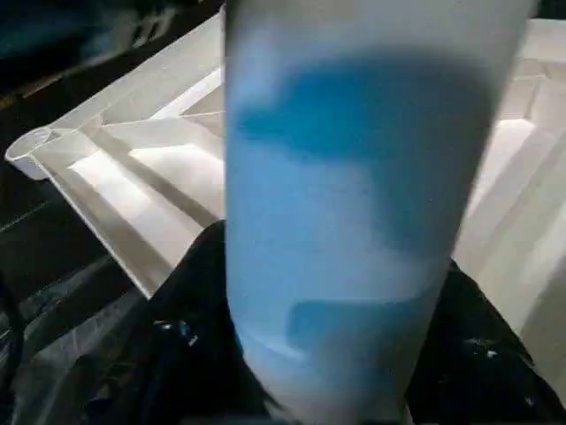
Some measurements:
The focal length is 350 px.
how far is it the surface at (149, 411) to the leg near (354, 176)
2.0 inches

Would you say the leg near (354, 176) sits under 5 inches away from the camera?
Yes

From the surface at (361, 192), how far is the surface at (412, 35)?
0.9 inches

